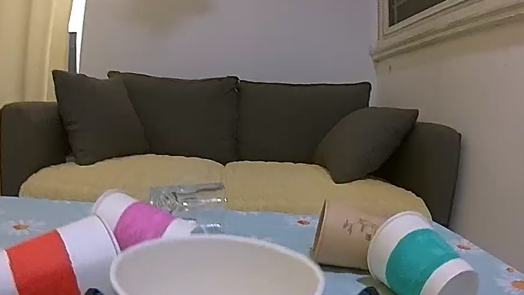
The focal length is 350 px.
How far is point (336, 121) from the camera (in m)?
1.278
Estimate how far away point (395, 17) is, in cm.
122.2
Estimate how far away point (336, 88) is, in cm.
130.2
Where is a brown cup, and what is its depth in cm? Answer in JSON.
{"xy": [345, 233], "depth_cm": 32.9}
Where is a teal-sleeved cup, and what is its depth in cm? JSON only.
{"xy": [409, 256], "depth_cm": 25.8}
